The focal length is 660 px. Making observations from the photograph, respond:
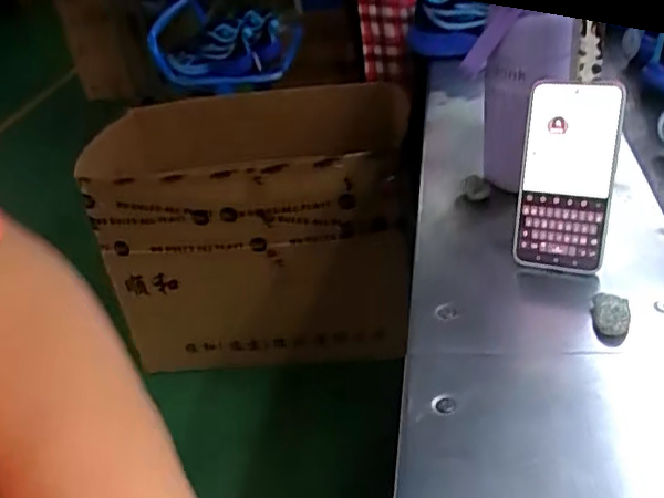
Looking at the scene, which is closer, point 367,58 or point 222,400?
point 367,58

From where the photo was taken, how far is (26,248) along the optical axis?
25.1cm

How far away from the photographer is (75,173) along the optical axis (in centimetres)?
150.4

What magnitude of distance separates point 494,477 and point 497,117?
1.241ft

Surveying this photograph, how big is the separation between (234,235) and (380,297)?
0.34 meters

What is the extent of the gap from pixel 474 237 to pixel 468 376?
0.22 m

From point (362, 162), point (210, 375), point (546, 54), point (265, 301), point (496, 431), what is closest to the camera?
point (496, 431)

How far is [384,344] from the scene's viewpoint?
1517 mm

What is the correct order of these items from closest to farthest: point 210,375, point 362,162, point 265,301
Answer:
point 362,162, point 265,301, point 210,375

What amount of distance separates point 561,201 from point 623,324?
120 mm

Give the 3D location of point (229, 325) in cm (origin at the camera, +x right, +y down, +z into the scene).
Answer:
(-23.8, 17.9, 154.8)

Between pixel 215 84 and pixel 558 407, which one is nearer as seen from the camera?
pixel 558 407

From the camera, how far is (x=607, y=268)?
572 mm

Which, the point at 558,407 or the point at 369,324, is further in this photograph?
the point at 369,324

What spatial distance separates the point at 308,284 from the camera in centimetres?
142.5

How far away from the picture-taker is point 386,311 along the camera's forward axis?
146.3 centimetres

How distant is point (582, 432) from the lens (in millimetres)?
439

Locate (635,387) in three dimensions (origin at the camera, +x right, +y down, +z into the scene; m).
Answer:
(0.214, 0.098, 0.468)

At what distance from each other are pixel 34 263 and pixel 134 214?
125.4 centimetres

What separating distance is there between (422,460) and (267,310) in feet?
3.49

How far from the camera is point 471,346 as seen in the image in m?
0.53

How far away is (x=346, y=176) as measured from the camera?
4.079 ft

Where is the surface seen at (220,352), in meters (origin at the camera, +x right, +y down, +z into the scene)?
(-0.268, 0.250, 1.605)
